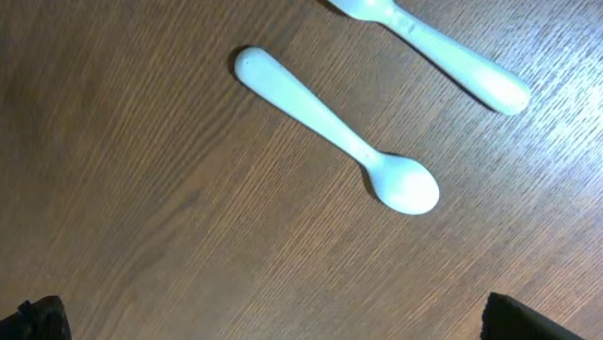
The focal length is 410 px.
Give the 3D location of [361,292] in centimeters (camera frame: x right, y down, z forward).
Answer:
(4.3, 8.9, 30.3)

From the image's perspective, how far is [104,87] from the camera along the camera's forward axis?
0.783 feet

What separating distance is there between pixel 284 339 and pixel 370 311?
0.07m

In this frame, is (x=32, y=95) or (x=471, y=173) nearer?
(x=32, y=95)

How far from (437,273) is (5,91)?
31.1cm

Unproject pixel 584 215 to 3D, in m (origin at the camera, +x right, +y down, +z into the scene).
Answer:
(0.192, 0.031, 0.294)

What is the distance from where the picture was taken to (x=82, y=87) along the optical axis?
238 mm

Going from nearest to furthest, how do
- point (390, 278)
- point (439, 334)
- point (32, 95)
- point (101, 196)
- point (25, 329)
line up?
point (25, 329) < point (32, 95) < point (101, 196) < point (390, 278) < point (439, 334)

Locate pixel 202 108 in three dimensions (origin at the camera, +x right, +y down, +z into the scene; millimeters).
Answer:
(-61, -38, 248)

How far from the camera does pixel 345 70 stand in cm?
24.7

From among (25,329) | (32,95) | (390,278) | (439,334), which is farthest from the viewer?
(439,334)

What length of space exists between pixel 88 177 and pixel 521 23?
28.1 centimetres

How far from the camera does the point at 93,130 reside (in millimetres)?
247

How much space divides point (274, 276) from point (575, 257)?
21.4 centimetres

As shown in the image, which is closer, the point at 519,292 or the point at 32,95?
the point at 32,95

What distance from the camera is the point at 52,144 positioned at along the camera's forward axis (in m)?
0.25

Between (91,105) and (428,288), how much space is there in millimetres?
262

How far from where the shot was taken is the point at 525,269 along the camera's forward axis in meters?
0.31

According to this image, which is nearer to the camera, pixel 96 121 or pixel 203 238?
pixel 96 121

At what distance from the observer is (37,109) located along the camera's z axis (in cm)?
24.0

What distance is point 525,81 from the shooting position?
25.8 cm

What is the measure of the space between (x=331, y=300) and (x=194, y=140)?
0.501ft

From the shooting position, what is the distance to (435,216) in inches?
11.25
